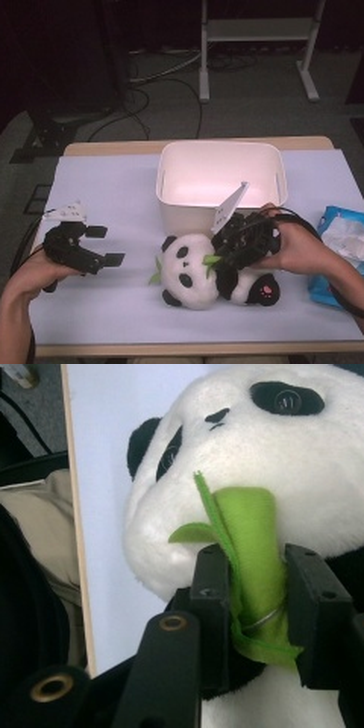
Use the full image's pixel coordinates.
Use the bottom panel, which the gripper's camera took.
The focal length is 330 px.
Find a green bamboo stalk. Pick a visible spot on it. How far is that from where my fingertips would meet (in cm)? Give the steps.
Where the fingertips would meet: pixel (248, 571), depth ≈ 11.2 cm
Green bamboo stalk: pixel (251, 546), depth ≈ 9.1 cm
Ahead = object depth - fingertip depth = 9.1 - 11.2 = -2.1 cm
Right of the fingertips ≈ -0.1 cm
Down from the fingertips ≈ -0.8 cm
Total distance = sqrt(ahead^2 + right^2 + down^2) = sqrt((-2.1)^2 + (-0.1)^2 + (-0.8)^2) = 2.2 cm
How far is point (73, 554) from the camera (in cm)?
31.9
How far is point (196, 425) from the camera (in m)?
0.121
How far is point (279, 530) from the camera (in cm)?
9.5
